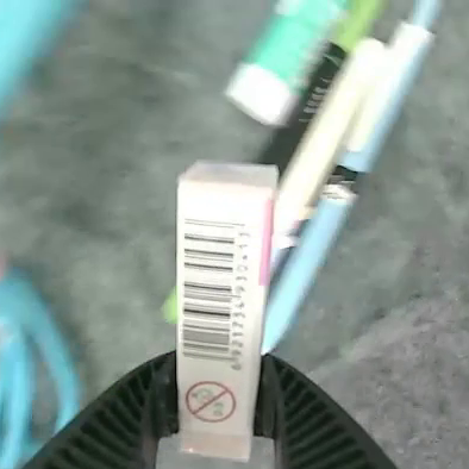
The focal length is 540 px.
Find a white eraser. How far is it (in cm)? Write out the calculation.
Pixel: (219, 299)
Opposite edges: (177, 306), (263, 314)
Size in the image = sqrt((263 - 177)**2 + (314 - 306)**2) = 86 px
Actual size ~ 1.8 cm
Depth = focal length * actual size / size in the image = 540 * 1.8 / 86 = 11.3 cm
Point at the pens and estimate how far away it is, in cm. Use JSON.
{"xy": [337, 156], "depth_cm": 19.5}
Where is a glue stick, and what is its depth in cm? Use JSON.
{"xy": [295, 61], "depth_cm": 17.8}
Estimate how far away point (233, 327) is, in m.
0.112
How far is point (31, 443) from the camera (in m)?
0.218
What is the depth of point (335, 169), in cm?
19.7
